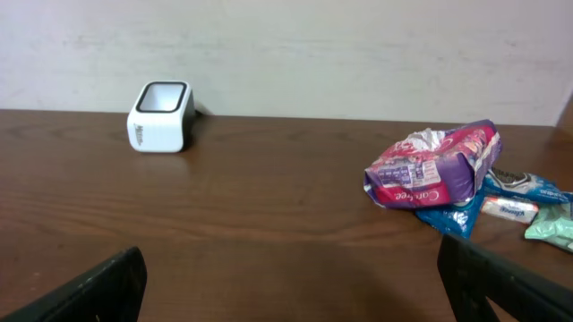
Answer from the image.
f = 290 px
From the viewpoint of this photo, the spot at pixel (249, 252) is 308 millimetres away.
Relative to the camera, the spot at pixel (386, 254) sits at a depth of 309 millimetres.
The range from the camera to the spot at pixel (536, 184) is 332 millimetres.
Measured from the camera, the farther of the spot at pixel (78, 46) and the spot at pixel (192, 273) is the spot at pixel (78, 46).
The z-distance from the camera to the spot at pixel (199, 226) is 339 millimetres.
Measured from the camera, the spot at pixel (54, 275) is 276 millimetres away.
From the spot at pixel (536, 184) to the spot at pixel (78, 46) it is 766 millimetres.
